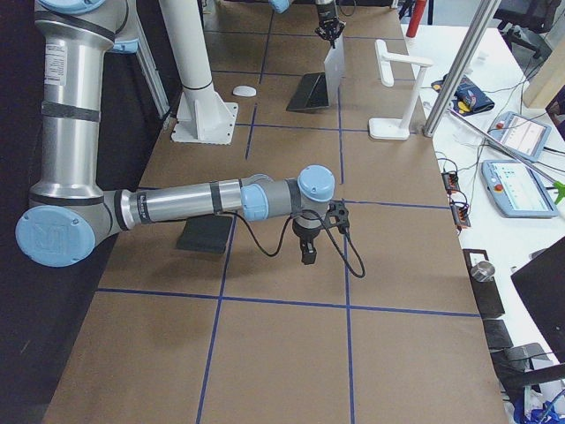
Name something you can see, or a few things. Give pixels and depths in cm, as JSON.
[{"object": "silver metal cylinder", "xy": [484, 271], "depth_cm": 108.2}, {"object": "black monitor", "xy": [540, 283], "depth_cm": 89.8}, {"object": "red cylinder bottle", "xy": [417, 14], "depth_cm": 200.5}, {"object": "black office chair", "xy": [522, 22], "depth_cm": 315.1}, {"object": "navy patterned pouch", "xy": [469, 99], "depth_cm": 171.4}, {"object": "aluminium frame post", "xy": [440, 108], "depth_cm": 131.7}]
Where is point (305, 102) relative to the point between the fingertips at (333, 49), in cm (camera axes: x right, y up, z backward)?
-10.7, -18.2, -13.7
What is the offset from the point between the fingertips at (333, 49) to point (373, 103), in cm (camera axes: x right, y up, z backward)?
22.5, -17.5, -18.4
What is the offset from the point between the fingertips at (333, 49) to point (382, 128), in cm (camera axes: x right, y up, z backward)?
22.6, -32.7, -4.9
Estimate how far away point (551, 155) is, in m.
1.520
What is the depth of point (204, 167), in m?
1.338
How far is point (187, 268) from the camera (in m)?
1.084
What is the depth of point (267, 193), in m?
0.652
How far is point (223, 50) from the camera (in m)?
1.843
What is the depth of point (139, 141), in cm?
147.3
